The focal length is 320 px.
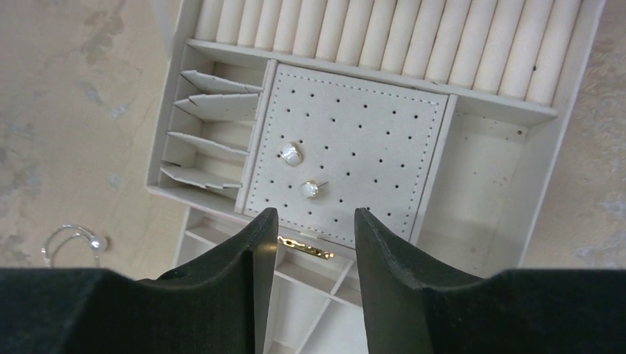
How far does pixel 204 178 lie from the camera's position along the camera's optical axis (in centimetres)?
21.8

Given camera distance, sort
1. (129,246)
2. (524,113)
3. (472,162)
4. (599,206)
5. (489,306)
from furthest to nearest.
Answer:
(129,246) → (599,206) → (472,162) → (524,113) → (489,306)

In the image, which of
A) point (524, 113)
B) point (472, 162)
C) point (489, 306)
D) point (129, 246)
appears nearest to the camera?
point (489, 306)

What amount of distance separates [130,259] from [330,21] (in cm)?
28.9

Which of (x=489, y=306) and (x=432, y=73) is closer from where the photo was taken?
(x=489, y=306)

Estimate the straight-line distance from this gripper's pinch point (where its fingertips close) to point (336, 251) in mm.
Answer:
47

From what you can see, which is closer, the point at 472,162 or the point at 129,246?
the point at 472,162

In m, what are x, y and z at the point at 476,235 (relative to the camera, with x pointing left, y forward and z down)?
(-0.099, 0.200, 0.034)

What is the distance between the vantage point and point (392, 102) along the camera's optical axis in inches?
7.06

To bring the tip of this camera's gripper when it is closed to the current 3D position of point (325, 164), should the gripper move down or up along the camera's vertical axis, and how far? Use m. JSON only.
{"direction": "up", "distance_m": 0.025}

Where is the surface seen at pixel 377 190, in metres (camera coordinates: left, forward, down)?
(-0.033, 0.182, 0.005)

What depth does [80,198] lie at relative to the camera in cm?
32.8

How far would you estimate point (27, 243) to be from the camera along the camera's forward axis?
1.143ft

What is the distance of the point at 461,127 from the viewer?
20.0cm

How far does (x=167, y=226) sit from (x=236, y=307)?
0.26 meters

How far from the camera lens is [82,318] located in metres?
0.03

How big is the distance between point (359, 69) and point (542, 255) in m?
0.19

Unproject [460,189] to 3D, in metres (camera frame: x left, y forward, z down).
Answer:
(-0.089, 0.201, 0.004)

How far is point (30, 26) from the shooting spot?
13.16 inches

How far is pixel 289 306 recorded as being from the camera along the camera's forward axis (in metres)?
0.27

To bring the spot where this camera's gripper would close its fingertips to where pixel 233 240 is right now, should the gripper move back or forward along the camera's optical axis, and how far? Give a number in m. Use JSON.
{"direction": "back", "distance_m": 0.046}

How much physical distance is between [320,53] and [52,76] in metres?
0.31

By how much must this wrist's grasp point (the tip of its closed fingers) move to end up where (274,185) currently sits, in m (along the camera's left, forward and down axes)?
(0.025, 0.047, -0.013)

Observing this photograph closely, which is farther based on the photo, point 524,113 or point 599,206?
point 599,206

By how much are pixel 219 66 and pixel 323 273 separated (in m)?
0.18

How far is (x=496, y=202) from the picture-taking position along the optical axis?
197 millimetres

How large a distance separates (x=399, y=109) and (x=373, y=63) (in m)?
0.03
